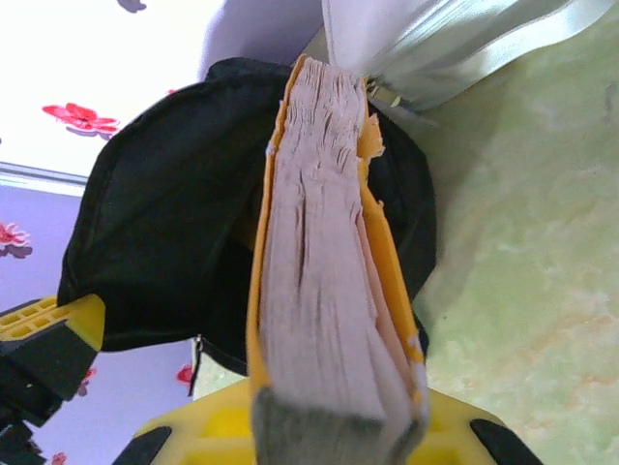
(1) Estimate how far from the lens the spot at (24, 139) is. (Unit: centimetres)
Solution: approximately 67.8cm
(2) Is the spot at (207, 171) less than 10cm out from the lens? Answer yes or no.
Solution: no
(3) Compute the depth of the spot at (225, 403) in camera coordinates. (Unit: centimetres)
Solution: approximately 7.2cm
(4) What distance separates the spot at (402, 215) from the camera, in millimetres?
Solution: approximately 282mm
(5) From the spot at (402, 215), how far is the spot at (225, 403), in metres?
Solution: approximately 0.231m
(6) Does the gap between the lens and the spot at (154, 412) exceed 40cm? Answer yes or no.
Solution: yes
